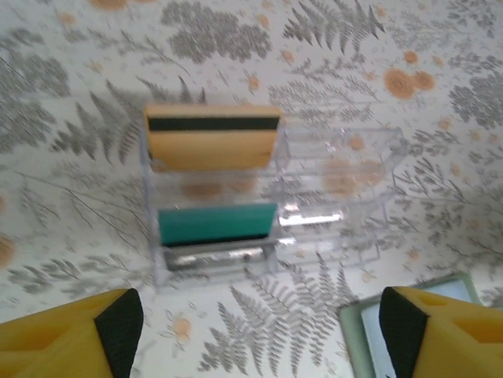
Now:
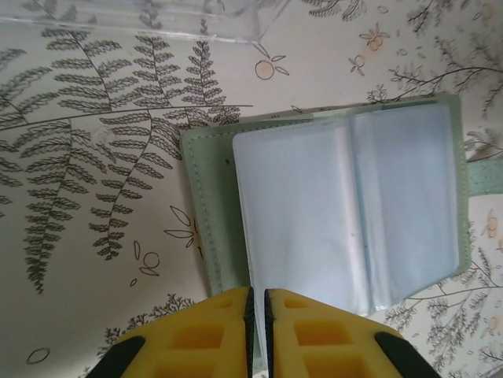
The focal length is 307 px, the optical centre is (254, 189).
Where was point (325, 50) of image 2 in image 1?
[391, 264]
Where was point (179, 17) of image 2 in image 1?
[332, 264]
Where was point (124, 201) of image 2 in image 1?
[320, 340]
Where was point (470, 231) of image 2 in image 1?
out of view
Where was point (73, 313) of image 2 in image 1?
out of view
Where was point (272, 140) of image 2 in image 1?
[374, 310]
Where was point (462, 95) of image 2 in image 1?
[471, 270]
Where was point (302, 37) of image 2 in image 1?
[379, 260]
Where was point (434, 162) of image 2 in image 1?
hidden
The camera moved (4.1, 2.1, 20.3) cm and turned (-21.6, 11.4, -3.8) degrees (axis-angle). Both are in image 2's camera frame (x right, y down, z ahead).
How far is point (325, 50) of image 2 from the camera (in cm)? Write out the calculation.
Match in image 1: (391, 264)
Lens distortion: small
Without the rotation = (391, 264) rotated by (21.6, -11.4, 3.8) degrees = (319, 152)
Shift in y = 152 - 50 = 102 px
Pixels from centre = 152 - 189 = -37 px
Depth = (focal length * move down - pixels from centre * move ahead) / shift = (307 * 2.1 - (-37) * 20.3) / 102 = (644.7 - (-751.1)) / 102 = 1395.8 / 102 = 13.7 cm
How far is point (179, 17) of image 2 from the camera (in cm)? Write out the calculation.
Match in image 1: (332, 264)
Lens distortion: small
Without the rotation = (332, 264) rotated by (21.6, -11.4, 3.8) degrees = (267, 149)
Shift in y = 149 - 17 = 132 px
Pixels from centre = 149 - 189 = -40 px
Depth = (focal length * move down - pixels from centre * move ahead) / shift = (307 * 2.1 - (-40) * 20.3) / 132 = (644.7 - (-812)) / 132 = 1456.7 / 132 = 11.0 cm
